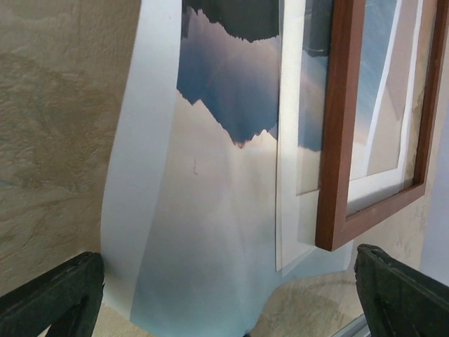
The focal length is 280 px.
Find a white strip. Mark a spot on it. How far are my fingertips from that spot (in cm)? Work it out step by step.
Where the fingertips would meet: at (229, 266), depth ≈ 9.5 cm
White strip: at (142, 137), depth ≈ 11.6 cm
Forward = object depth - fingertip depth = 11.6 - 9.5 = 2.1 cm
Right of the fingertips ≈ -3.6 cm
Down from the fingertips ≈ -4.7 cm
Total distance = √(forward² + right² + down²) = √(2.1² + (-3.6)² + (-4.7)²) = 6.3 cm
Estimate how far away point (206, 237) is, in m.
0.147
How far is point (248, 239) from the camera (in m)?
0.172
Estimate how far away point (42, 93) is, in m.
0.091
